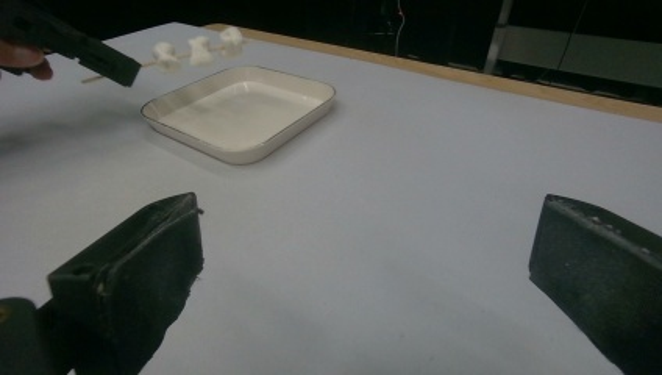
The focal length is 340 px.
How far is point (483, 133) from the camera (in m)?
0.312
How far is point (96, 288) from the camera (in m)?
0.054
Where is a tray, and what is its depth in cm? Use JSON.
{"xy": [234, 157], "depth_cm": 26.8}
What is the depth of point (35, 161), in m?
0.288
